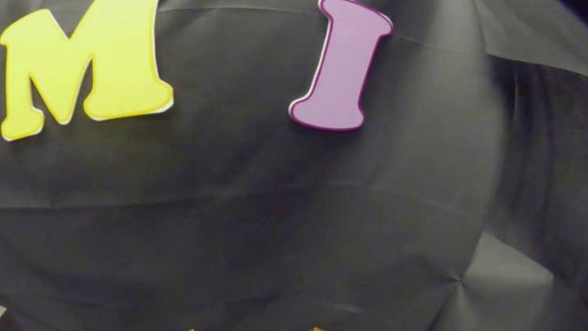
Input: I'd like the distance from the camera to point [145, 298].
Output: 51.4 cm
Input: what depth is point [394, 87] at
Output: 47.7 cm
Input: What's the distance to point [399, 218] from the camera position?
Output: 52.4 cm
